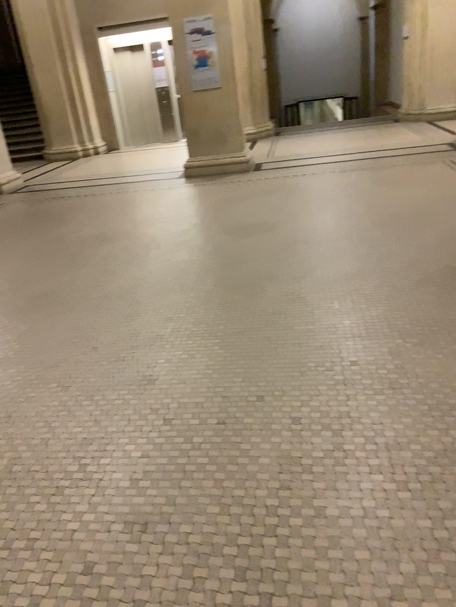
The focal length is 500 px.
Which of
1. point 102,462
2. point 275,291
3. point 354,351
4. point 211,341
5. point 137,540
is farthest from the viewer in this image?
point 275,291

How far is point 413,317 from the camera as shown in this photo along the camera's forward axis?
2.75 meters

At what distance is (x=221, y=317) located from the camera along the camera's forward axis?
3.04 meters

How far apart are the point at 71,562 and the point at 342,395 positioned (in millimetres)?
1235

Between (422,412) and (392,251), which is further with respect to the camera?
(392,251)

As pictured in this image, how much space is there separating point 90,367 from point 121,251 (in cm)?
202

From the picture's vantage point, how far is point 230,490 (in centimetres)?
177

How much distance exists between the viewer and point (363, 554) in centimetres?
148

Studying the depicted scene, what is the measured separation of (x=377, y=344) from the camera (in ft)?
8.36

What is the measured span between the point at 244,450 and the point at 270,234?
2749 millimetres

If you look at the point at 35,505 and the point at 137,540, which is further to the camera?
the point at 35,505

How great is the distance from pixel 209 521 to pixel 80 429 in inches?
31.5

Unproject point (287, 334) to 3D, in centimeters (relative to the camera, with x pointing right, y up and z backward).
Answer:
(33, -21, -275)

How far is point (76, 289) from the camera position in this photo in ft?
12.4

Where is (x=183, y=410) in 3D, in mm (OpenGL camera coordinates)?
(-196, -504, -2232)

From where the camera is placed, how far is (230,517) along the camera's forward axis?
5.45 ft

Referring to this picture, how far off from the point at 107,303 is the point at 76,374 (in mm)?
914

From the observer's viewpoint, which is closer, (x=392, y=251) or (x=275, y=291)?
(x=275, y=291)

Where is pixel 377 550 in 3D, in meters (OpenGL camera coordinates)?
(0.44, -0.75, -1.48)

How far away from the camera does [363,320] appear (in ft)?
9.17

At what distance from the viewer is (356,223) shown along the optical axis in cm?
443

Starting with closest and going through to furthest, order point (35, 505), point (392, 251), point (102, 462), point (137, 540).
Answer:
point (137, 540) → point (35, 505) → point (102, 462) → point (392, 251)

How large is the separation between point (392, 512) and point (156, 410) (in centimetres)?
108
